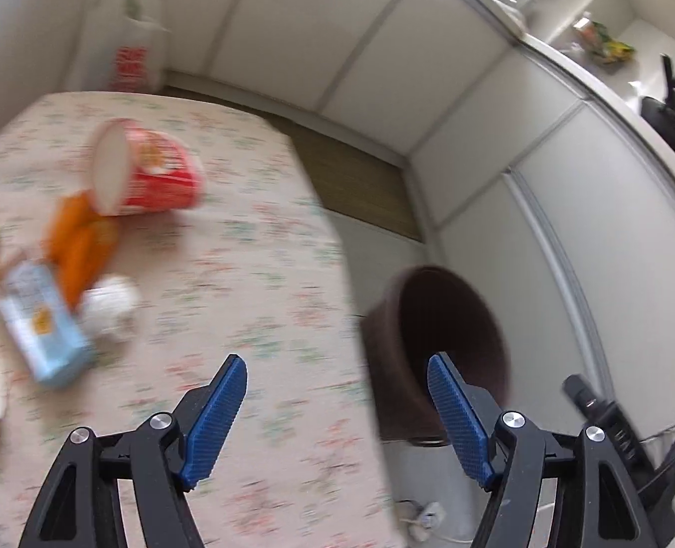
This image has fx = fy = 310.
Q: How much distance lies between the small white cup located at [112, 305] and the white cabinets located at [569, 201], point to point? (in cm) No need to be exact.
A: 80 cm
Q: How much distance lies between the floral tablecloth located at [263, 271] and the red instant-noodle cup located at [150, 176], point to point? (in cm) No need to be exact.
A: 16 cm
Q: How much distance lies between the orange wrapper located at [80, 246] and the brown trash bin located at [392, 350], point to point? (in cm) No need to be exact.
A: 33 cm
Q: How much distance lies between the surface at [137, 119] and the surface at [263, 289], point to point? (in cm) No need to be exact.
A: 32 cm
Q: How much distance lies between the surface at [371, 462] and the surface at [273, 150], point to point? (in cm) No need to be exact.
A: 44 cm
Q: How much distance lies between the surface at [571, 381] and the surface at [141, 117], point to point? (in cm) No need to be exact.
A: 58 cm
